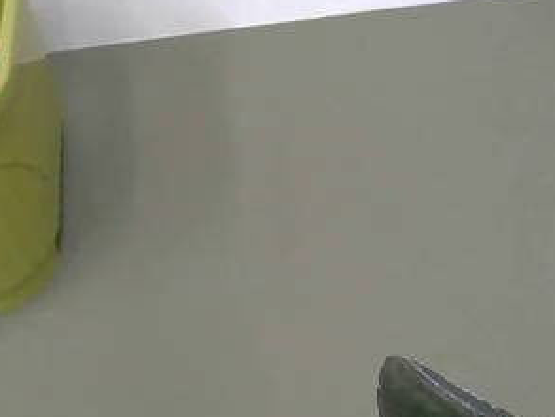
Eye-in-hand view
Operator: The spot at pixel (175, 82) farther than the spot at pixel (357, 241) by in inches? A rough figure will do.
Robot: 5
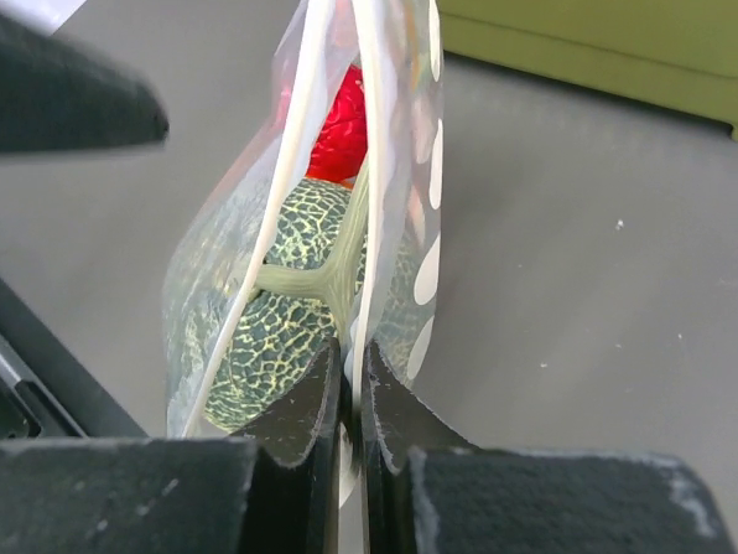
Operator: The spot at pixel (146, 161) farther than the spot at pixel (639, 491) by in inches? A rough figure will do.
Robot: 15
